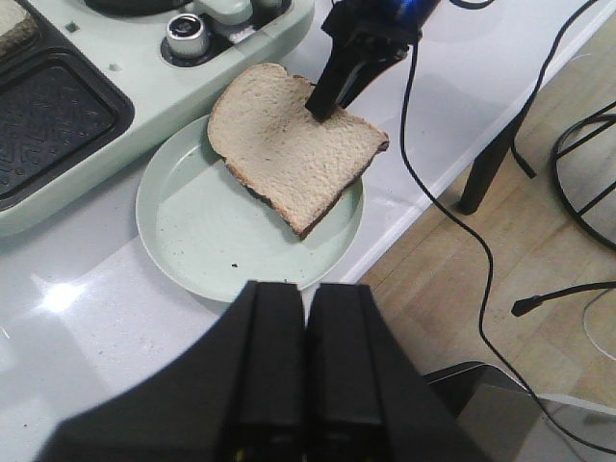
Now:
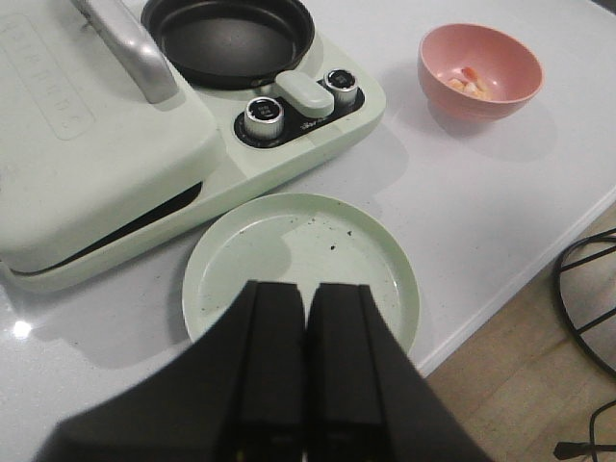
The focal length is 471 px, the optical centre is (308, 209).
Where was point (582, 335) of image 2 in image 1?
[583, 216]
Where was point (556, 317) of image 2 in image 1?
[556, 203]
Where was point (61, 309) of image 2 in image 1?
[31, 249]
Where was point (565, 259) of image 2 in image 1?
[561, 145]
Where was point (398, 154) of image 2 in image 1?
hidden
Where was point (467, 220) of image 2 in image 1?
[413, 107]
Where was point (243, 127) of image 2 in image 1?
[169, 49]
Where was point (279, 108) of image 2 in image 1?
[200, 22]
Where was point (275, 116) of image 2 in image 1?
[197, 31]
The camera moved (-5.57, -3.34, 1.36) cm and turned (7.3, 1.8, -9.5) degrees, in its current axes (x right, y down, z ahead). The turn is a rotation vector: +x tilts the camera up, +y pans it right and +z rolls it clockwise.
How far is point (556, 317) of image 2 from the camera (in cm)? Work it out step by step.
Same point in image 1: (556, 203)
Lens distortion: small
With the camera's turn undone = (556, 203) rotated by (-7.3, -1.8, 9.5) degrees = (533, 302)
Disparity in x = 533 - 556 = -23 px
Pixels from centre = 533 - 308 = 225 px
Depth = (focal length * move right - pixels from centre * move ahead) / disparity = (471 * (-5.57) - 225 * 1.36) / (-23) = (-2623.47 - 306) / (-23) = -2929.47 / (-23) = 127.4 cm
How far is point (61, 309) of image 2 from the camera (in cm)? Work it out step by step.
Same point in image 1: (31, 249)
Lens distortion: small
With the camera's turn undone = (31, 249) rotated by (-7.3, -1.8, 9.5) degrees = (-1, 262)
Disparity in x = -1 - 61 = -62 px
Pixels from centre = -1 - 308 = -309 px
Depth = (focal length * move right - pixels from centre * move ahead) / disparity = (471 * (-5.57) - (-309) * 1.36) / (-62) = (-2623.47 - (-420.24)) / (-62) = -2203.23 / (-62) = 35.5 cm
